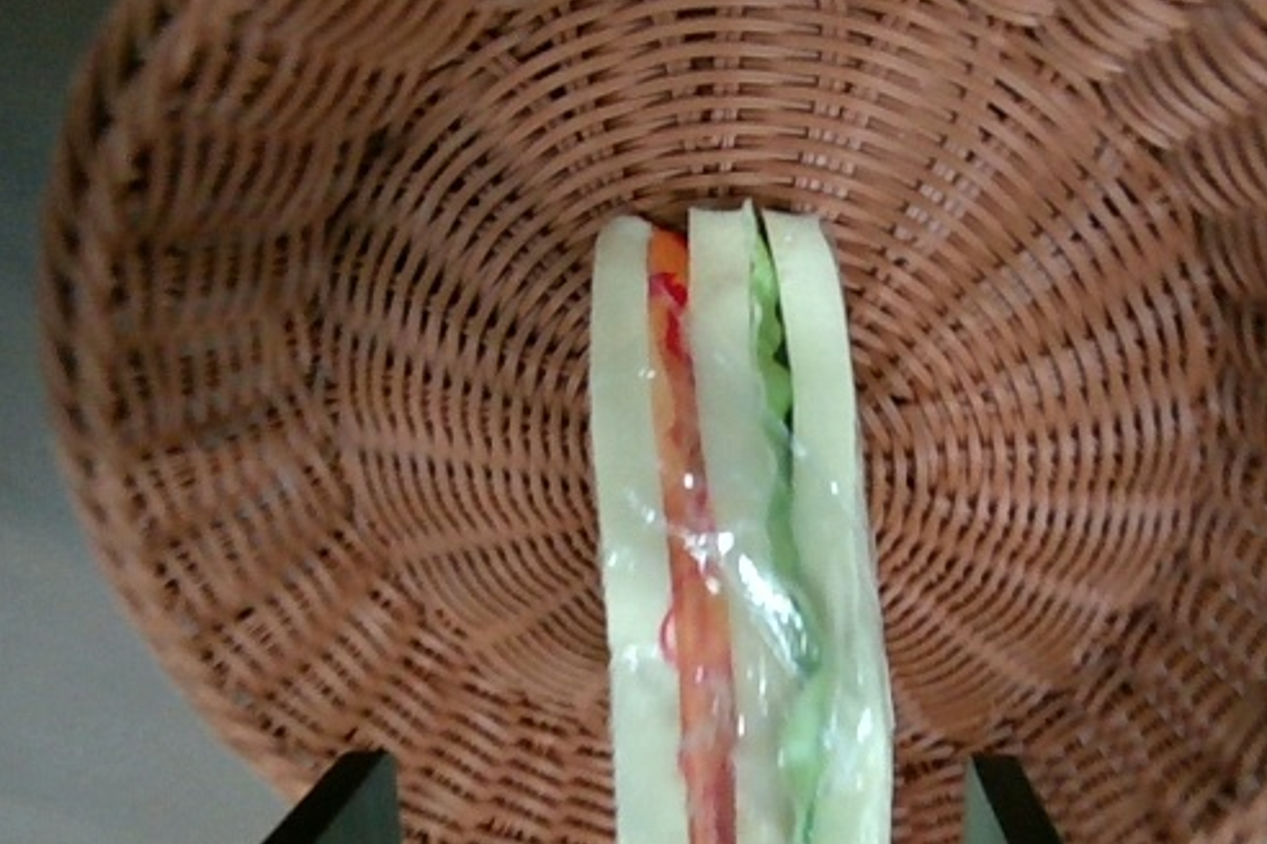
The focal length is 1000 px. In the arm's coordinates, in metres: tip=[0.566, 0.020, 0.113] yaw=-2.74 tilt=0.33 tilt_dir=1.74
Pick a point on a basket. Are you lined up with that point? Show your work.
Basket: pixel (1121, 122)
Where the gripper would land: (697, 731)
Error right in the picture ≈ 0.078 m
Error up in the picture ≈ 0.087 m
Picture right, in the arm's axes = (cos(yaw), sin(yaw)) = (cos(-2.74), sin(-2.74)) = (-0.920, -0.391)
Picture up, in the arm's axes = (-sin(yaw), cos(yaw)) = (0.391, -0.920)
Move = error right × picture right + error up × picture up = 0.078 × (-0.920, -0.391) + 0.087 × (0.391, -0.920) = (-0.038, -0.111) m
Target = tip + move = (0.566, 0.020) + (-0.038, -0.111) = (0.528, -0.091) m
Length of the move = √((-0.038)² + (-0.111)²) = 0.117 m
Lined up (within 0.02 m)? 0.117 ≥ 0.02, so no
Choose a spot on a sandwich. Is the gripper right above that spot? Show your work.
Sandwich: pixel (748, 670)
Where the gripper would land: (697, 731)
Error right in the picture ≈ 0.008 m
Error up in the picture ≈ 0.006 m
Picture right, in the arm's axes = (cos(yaw), sin(yaw)) = (cos(-2.74), sin(-2.74)) = (-0.920, -0.391)
Picture up, in the arm's axes = (-sin(yaw), cos(yaw)) = (0.391, -0.920)
Move = error right × picture right + error up × picture up = 0.008 × (-0.920, -0.391) + 0.006 × (0.391, -0.920) = (-0.005, -0.009) m
Target = tip + move = (0.566, 0.020) + (-0.005, -0.009) = (0.561, 0.011) m
Length of the move = √((-0.005)² + (-0.009)²) = 0.010 m
Lined up (within 0.02 m)? 0.010 < 0.02, so yes
